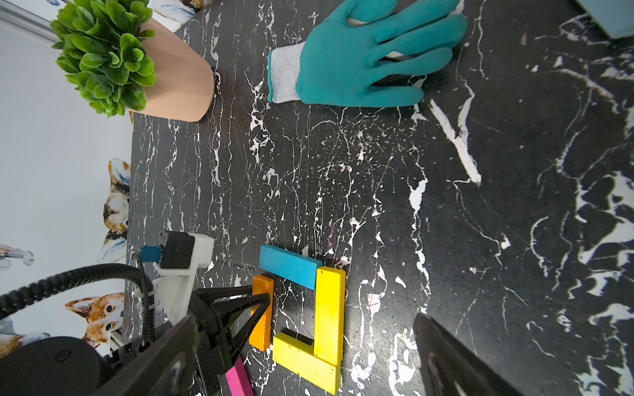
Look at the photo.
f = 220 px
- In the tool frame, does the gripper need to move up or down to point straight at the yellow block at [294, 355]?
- Down.
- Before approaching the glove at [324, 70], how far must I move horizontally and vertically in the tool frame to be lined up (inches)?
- 0.6 inches right, then 3.9 inches up.
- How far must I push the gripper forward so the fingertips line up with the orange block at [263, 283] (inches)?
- 6.1 inches.
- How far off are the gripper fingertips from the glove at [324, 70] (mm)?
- 242 millimetres.
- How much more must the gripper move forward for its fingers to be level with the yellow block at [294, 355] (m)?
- 0.100 metres.
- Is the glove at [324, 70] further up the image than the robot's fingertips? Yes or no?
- Yes.
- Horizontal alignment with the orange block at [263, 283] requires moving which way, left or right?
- Left.
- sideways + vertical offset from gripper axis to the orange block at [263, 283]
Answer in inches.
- 2.4 inches left, then 5.4 inches down.
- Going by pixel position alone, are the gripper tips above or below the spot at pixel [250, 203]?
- Below.
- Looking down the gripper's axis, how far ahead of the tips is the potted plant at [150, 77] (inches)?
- 10.0 inches.
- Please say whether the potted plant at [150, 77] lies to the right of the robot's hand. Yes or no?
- No.
